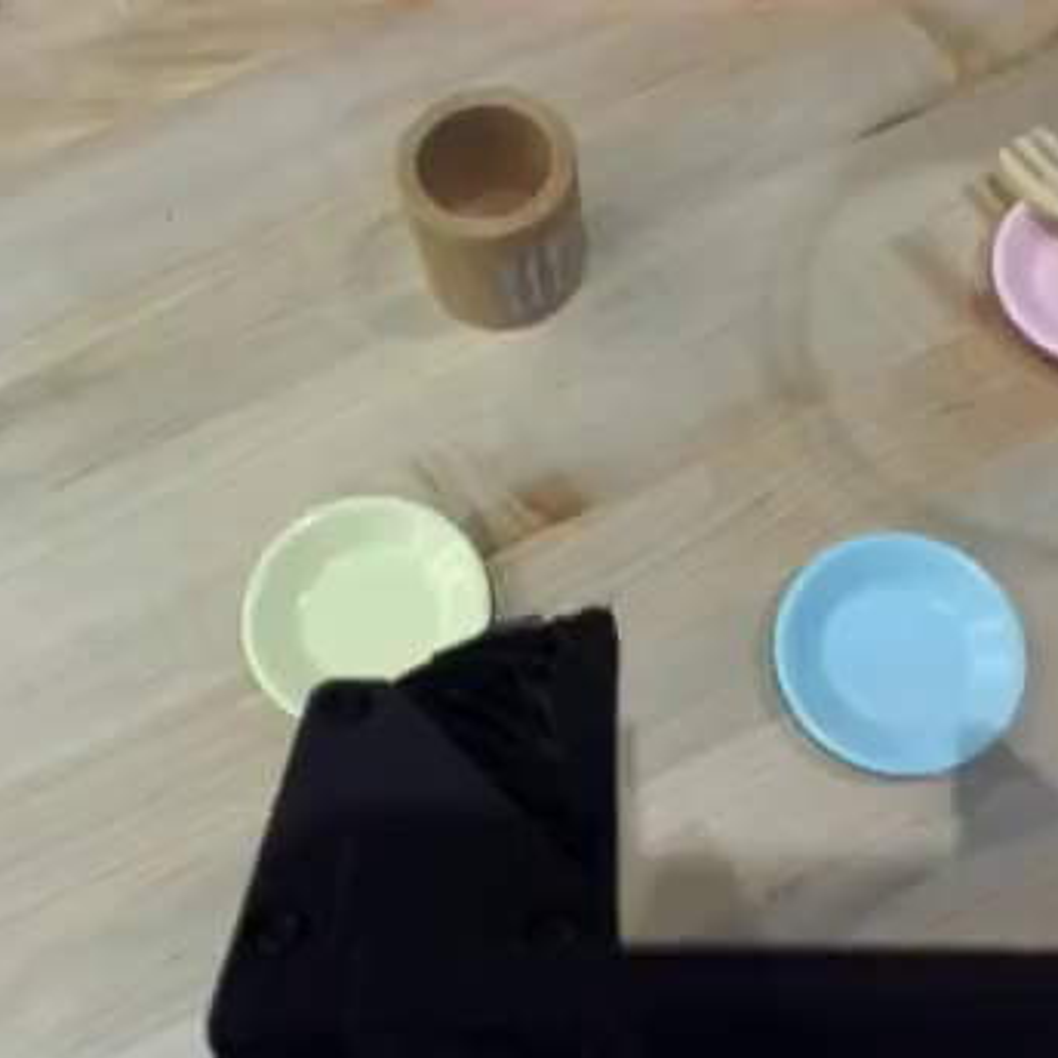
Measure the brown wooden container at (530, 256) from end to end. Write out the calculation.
Actual span: about 7.8 cm
Edges: (476, 90), (508, 327)
Apparent span = sqrt((508 - 476)^2 + (327 - 90)^2) = 239 px
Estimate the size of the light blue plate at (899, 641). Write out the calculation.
Actual span: about 7.9 cm
Edges: (809, 565), (990, 745)
Apparent span = sqrt((990 - 809)^2 + (745 - 565)^2) = 255 px
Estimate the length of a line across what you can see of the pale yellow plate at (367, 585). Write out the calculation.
Actual span: about 7.8 cm
Edges: (244, 649), (464, 539)
Apparent span = sqrt((464 - 244)^2 + (649 - 539)^2) = 246 px
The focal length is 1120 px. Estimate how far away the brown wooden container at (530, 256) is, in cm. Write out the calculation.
Depth = focal length * actual span / apparent span = 1120 * 7.8 / 239 = 36.6 cm
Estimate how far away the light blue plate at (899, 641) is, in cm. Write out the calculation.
Depth = focal length * actual span / apparent span = 1120 * 7.9 / 255 = 34.7 cm
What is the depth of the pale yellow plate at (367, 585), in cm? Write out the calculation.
Depth = focal length * actual span / apparent span = 1120 * 7.8 / 246 = 35.5 cm
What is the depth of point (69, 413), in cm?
39.5
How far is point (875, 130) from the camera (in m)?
0.429
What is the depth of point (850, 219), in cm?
41.7
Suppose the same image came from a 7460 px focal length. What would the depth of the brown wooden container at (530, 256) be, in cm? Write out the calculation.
Depth = focal length * actual span / apparent span = 7460 * 7.8 / 239 = 243.5 cm
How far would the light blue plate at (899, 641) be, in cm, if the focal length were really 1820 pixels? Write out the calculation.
Depth = focal length * actual span / apparent span = 1820 * 7.9 / 255 = 56.4 cm
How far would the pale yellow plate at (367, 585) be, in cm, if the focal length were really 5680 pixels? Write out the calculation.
Depth = focal length * actual span / apparent span = 5680 * 7.8 / 246 = 180.1 cm
